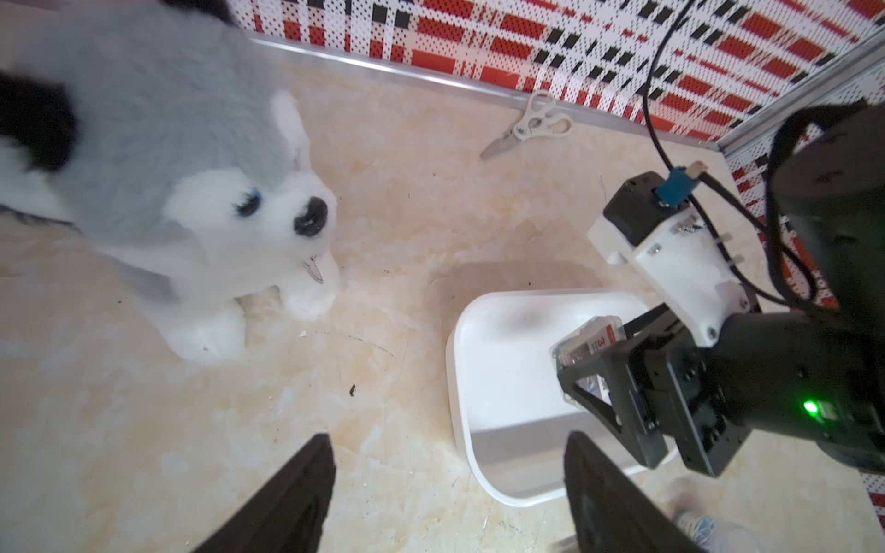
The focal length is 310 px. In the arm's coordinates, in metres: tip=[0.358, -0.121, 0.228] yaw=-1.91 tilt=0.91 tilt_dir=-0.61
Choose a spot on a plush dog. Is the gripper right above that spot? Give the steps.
Plush dog: pixel (155, 139)
Going straight down, the gripper lands at: (370, 425)
Gap right in the image ≈ -0.102 m
Gap up in the image ≈ 0.089 m
Image right, in the arm's axes = (cos(yaw), sin(yaw)) = (cos(-1.91), sin(-1.91)) = (-0.333, -0.943)
Image up, in the arm's axes = (-sin(yaw), cos(yaw)) = (0.943, -0.333)
Move = gap right × image right + gap up × image up = -0.102 × (-0.333, -0.943) + 0.089 × (0.943, -0.333) = (0.118, 0.067) m
Goal = tip + move = (0.358, -0.121) + (0.118, 0.067) = (0.476, -0.054) m
Distance to move = √(0.118² + 0.067²) = 0.136 m
Lined up (within 0.02 m)? 0.136 ≥ 0.02, so no
